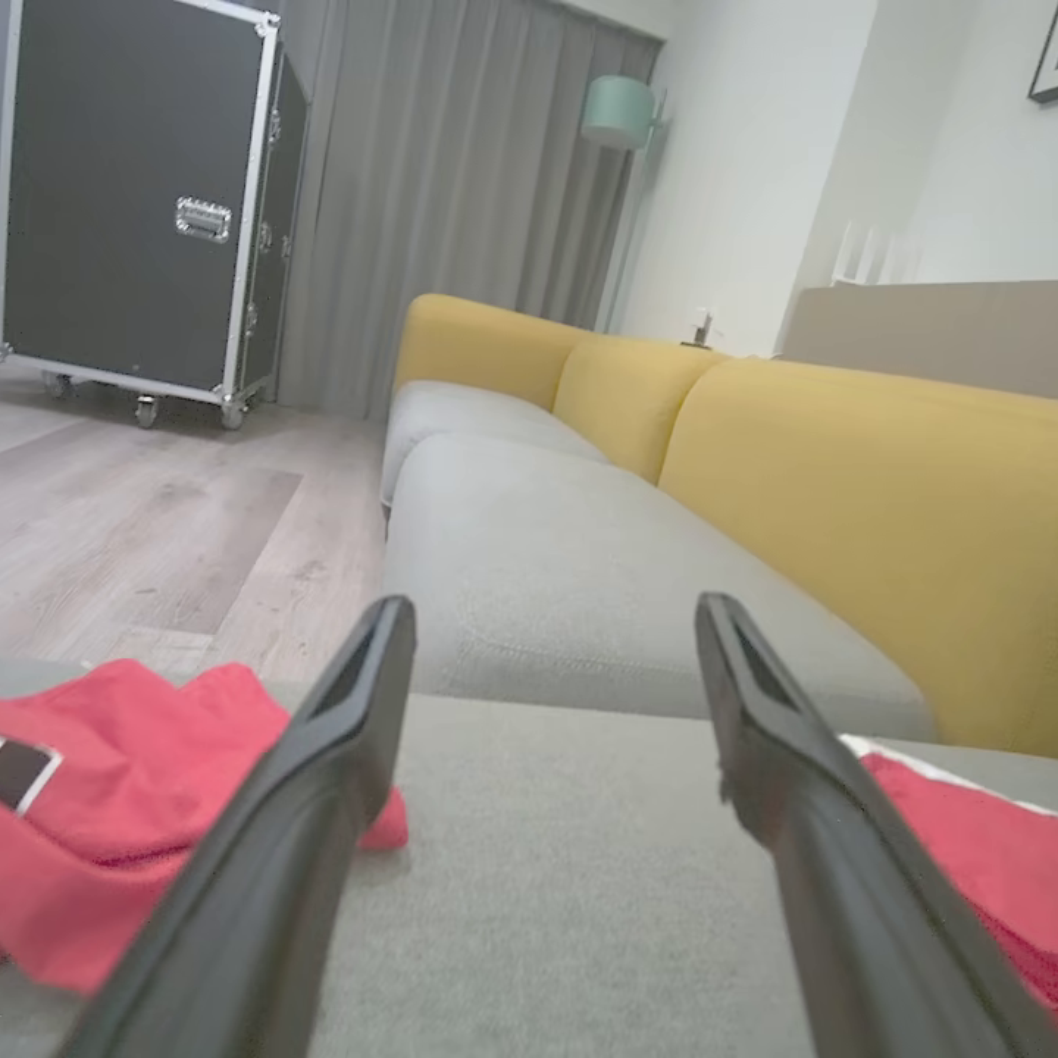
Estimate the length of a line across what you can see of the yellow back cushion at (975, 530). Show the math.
Physical span ≈ 40.4 cm
Opposite edges: (935, 711), (1006, 394)
Span in the image = √((1006 − 935)² + (711 − 394)²) = 325 px
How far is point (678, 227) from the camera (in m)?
2.783
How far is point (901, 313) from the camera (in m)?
1.489
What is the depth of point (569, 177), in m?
3.460
